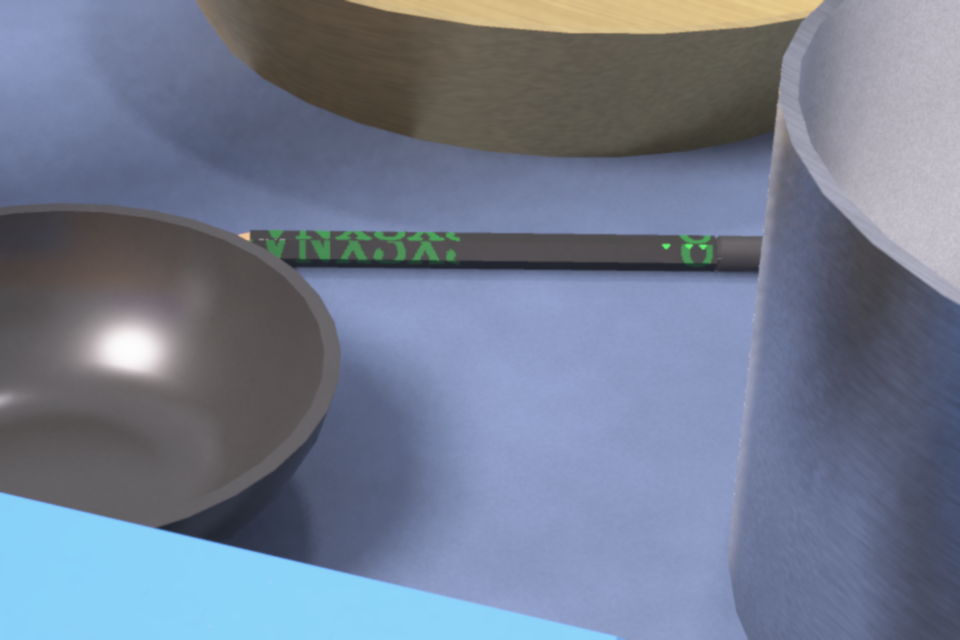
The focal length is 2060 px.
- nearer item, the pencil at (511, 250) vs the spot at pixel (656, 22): pencil at (511, 250)
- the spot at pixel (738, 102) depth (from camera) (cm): 49.4
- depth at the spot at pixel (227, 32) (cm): 52.5
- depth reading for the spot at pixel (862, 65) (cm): 37.4
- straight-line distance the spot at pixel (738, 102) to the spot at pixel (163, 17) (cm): 16.3
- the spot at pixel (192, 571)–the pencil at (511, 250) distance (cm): 18.3
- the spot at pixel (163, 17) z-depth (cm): 55.6
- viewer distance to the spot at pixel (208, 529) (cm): 33.7
